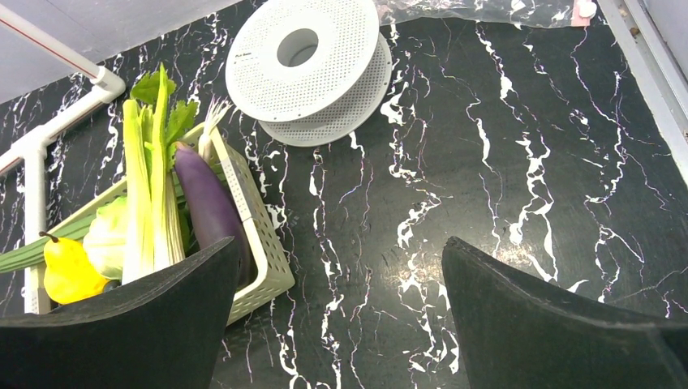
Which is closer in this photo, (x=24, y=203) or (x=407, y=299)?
(x=407, y=299)

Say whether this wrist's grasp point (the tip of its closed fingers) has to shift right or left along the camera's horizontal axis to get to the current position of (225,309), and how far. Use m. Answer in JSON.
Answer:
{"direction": "left", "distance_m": 0.042}

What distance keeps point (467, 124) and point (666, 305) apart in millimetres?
231

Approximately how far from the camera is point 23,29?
1.632 feet

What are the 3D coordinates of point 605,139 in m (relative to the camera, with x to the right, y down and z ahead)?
(0.248, -0.055, 0.330)

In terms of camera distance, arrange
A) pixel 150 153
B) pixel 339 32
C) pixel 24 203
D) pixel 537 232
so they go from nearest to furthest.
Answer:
pixel 537 232 → pixel 150 153 → pixel 339 32 → pixel 24 203

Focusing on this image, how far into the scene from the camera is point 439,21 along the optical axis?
0.435 meters

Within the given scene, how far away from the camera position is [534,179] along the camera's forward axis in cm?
34.2

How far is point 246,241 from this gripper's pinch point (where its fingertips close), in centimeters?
20.5

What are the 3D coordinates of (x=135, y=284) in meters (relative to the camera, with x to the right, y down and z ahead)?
(-0.055, 0.023, 0.092)

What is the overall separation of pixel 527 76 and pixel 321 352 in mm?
365

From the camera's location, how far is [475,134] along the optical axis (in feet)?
1.233

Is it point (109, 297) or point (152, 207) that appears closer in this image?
point (109, 297)

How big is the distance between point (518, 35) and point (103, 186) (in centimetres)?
62.8

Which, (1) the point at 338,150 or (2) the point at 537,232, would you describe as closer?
(2) the point at 537,232

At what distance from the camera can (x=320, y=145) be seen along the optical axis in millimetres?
439

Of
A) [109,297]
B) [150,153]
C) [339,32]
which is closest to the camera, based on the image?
[109,297]

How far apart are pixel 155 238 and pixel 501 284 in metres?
0.320

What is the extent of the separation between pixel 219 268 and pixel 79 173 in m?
0.624

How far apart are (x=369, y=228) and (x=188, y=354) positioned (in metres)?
0.294

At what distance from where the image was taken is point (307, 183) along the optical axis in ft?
1.407

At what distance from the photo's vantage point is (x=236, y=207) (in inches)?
13.89

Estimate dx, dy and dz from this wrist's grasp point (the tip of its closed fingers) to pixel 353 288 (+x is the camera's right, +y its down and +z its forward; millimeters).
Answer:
(11, 77, 221)

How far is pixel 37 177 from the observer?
59.2 cm

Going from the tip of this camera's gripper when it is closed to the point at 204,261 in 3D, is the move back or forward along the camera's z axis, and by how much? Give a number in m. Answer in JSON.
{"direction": "back", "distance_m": 0.038}

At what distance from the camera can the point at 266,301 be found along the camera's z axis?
383mm

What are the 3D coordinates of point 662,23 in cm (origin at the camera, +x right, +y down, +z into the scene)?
(32.2, -17.6, 35.3)
